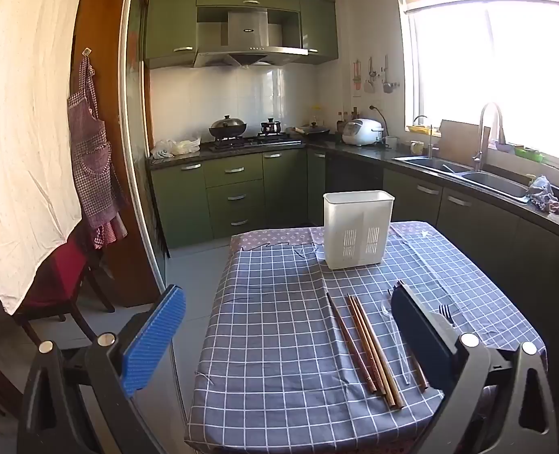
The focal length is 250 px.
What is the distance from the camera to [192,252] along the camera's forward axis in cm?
199.2

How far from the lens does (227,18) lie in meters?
1.602

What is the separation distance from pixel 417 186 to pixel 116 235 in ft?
5.186

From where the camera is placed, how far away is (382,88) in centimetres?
167.8

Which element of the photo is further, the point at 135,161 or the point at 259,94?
the point at 259,94

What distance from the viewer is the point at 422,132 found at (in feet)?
4.822

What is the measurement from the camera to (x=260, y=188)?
1.987 meters

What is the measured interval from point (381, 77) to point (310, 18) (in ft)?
2.880

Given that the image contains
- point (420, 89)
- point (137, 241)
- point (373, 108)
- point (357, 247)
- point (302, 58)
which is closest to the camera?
point (357, 247)

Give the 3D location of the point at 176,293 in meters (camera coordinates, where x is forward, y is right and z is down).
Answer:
(0.108, -0.049, 0.032)

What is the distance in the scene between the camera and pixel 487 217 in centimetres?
73.6

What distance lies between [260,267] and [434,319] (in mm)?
497

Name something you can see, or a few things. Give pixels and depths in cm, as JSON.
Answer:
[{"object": "chopsticks", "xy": [370, 346], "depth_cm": 33.1}]

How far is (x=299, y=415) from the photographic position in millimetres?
242

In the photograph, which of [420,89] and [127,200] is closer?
[127,200]

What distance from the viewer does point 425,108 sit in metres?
1.483

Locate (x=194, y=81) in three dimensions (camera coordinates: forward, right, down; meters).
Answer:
(1.885, -0.780, -1.301)

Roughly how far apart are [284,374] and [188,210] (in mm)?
1709
